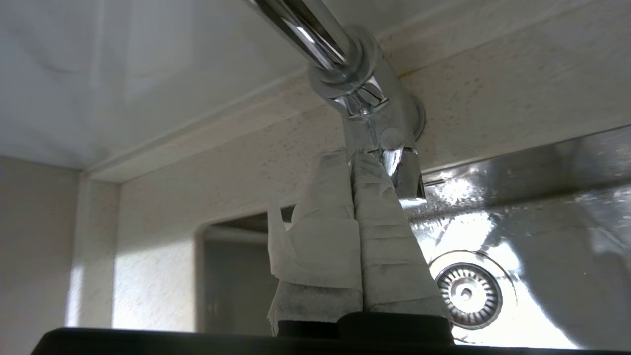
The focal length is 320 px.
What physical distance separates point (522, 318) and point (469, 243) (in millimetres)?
103

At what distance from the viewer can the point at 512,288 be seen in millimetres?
390

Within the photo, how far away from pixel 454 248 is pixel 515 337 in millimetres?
122

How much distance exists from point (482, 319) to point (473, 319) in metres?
0.010

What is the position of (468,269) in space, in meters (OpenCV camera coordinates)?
(0.202, 0.121, 0.418)

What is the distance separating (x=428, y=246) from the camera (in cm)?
44.8

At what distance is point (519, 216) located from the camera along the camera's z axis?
1.309 ft

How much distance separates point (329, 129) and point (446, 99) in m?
0.113

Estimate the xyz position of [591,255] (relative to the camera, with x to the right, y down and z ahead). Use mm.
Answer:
(316, 89, 359)

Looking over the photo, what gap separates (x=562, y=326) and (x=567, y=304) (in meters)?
0.025

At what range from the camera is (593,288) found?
35.3cm

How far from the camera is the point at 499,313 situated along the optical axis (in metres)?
0.392

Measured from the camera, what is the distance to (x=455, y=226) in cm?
43.4

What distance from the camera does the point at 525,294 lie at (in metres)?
0.383

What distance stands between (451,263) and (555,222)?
0.132m

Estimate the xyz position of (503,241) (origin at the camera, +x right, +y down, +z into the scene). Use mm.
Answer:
(240, 81, 403)

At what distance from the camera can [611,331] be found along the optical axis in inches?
13.39

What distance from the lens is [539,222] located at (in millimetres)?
388
